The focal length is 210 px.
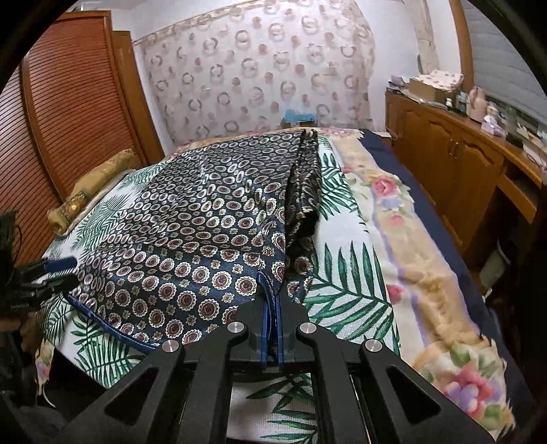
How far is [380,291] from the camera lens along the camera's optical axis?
0.139 metres

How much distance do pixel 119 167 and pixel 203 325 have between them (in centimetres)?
54.0

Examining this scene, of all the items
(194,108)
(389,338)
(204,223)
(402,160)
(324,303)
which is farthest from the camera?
(194,108)

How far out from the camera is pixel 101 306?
0.478 ft

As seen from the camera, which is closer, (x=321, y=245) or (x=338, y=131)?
(x=321, y=245)

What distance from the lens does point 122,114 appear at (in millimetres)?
977

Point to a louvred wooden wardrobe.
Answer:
(68, 102)

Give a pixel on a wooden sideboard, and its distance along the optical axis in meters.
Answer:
(444,150), 0.893 meters

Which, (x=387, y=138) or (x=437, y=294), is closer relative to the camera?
(x=437, y=294)

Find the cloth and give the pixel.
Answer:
(205,218)

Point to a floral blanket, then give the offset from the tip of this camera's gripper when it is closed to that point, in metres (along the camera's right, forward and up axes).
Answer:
(427,256), offset (0.403, 0.315, -0.024)

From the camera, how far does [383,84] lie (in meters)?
1.442

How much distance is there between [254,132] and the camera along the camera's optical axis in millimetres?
1968

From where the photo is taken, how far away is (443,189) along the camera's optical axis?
3.272 feet

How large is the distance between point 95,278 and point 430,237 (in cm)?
72.4

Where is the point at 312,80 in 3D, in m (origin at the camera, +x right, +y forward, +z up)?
(0.365, 1.558, 1.400)

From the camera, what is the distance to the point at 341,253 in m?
0.171

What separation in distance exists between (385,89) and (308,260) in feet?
7.182

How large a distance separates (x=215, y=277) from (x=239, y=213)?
0.257ft

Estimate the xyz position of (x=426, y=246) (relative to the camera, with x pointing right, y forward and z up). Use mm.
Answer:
(421, 469, -37)

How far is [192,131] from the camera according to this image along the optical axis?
1.993m
